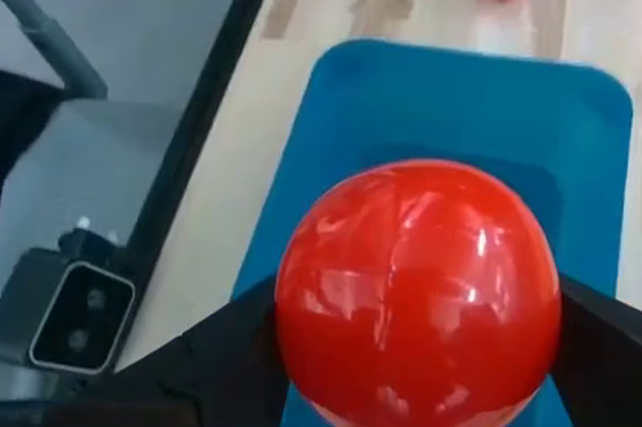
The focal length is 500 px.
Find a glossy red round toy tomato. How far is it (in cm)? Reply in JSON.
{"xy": [420, 299], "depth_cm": 8.0}
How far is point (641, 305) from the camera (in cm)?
21.8
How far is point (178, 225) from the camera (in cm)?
26.3
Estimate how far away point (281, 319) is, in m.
0.088
